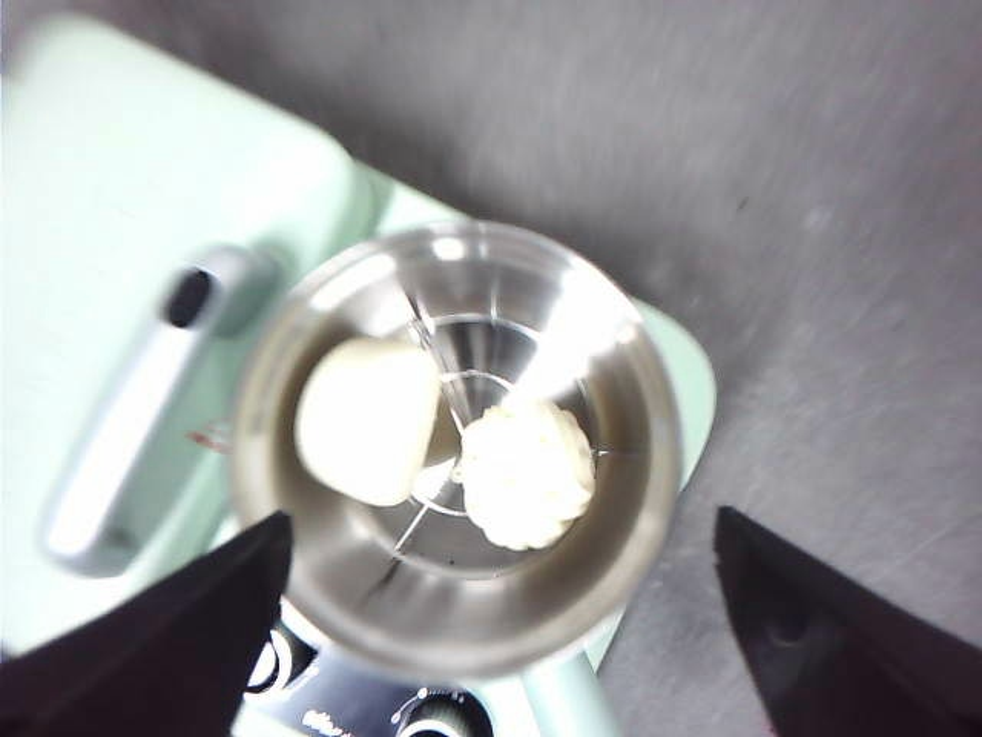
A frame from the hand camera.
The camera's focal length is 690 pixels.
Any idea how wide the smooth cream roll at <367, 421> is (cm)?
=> About 5 centimeters.
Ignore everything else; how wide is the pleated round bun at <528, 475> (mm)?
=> About 49 millimeters.
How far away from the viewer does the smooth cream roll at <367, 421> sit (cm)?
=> About 26 centimeters.
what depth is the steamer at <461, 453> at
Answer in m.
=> About 0.28 meters.
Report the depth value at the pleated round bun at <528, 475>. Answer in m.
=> About 0.25 meters.
